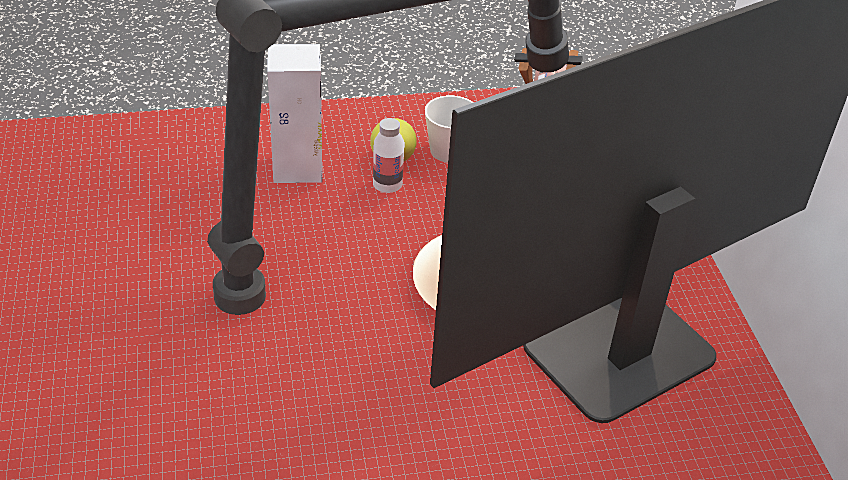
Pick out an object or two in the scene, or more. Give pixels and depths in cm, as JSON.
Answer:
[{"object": "monitor", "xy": [629, 196], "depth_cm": 124.5}, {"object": "box", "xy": [295, 113], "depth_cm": 161.0}]

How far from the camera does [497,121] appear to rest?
3.391 feet

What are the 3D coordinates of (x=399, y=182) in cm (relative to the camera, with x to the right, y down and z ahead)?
(-3.8, -8.8, 169.0)

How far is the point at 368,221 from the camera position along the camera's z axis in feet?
5.385

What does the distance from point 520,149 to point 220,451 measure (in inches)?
21.20

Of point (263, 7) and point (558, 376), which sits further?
point (558, 376)

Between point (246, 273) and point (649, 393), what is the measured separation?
0.544 meters

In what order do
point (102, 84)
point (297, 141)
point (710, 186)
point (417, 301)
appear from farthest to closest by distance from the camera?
1. point (102, 84)
2. point (297, 141)
3. point (417, 301)
4. point (710, 186)

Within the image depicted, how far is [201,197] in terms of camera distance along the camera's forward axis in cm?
166.2

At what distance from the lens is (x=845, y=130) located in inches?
62.90

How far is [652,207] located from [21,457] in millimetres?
793

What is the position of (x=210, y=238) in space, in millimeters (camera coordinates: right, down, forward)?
(-279, -2, 1442)

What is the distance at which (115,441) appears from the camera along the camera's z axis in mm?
1325

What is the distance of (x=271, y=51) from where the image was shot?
1593 millimetres

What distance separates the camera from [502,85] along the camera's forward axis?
11.134 ft

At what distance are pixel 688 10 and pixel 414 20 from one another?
0.951 metres

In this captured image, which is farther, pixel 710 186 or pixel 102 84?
pixel 102 84

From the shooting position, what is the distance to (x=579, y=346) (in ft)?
4.800
